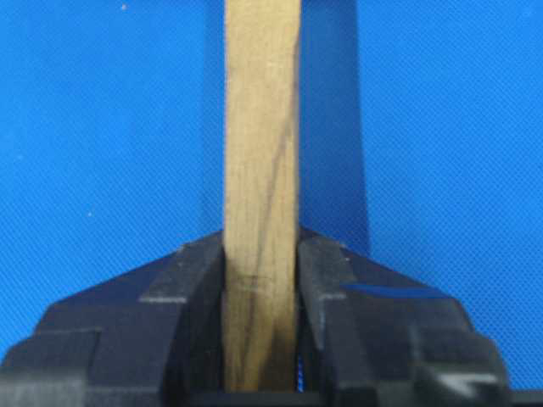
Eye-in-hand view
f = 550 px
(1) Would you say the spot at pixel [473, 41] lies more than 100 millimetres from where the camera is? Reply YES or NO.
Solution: YES.
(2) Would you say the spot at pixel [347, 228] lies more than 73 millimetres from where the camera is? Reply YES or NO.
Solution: YES.
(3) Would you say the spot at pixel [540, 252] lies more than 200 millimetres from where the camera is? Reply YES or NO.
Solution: NO.
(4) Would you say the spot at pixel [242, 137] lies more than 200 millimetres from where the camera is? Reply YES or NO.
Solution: NO.
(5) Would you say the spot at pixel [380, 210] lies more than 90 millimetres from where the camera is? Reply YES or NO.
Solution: YES.
